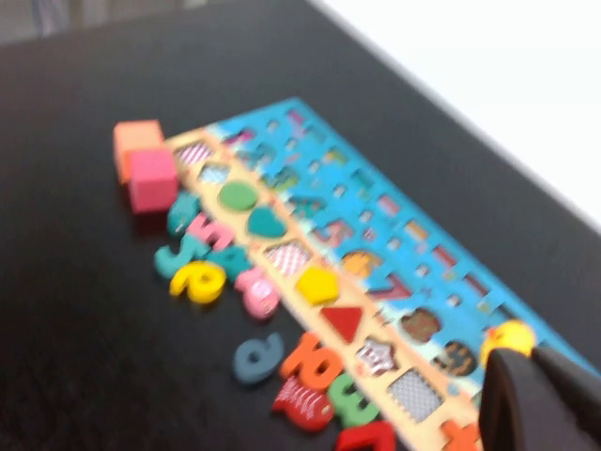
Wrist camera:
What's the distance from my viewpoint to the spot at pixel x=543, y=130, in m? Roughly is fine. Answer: 0.62 meters
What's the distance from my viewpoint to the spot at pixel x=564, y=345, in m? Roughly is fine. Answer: 0.47 meters
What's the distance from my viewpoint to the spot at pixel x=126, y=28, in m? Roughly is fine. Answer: 0.64 meters
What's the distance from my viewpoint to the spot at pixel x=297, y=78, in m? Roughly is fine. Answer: 0.65 meters
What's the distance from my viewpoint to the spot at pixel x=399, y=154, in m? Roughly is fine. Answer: 0.60 meters
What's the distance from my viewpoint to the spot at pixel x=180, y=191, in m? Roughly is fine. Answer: 0.49 meters
